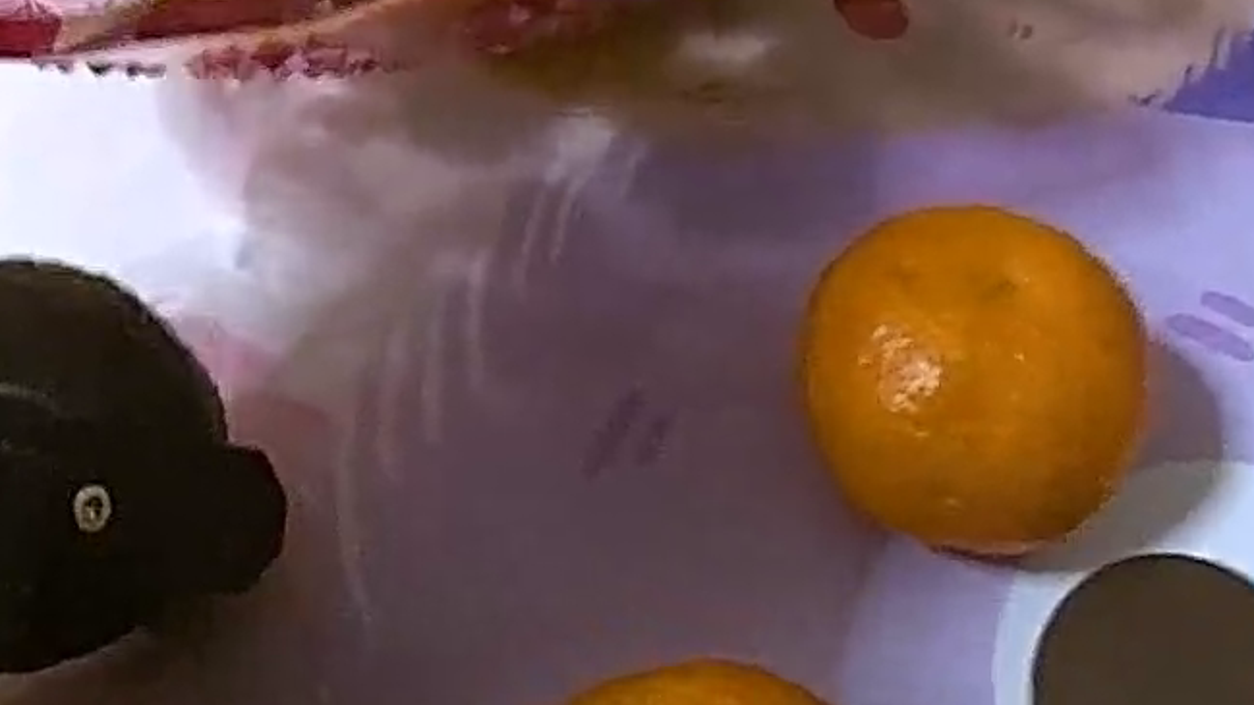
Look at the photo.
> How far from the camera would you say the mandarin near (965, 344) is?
13.1 centimeters
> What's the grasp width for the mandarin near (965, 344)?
4.2 centimeters
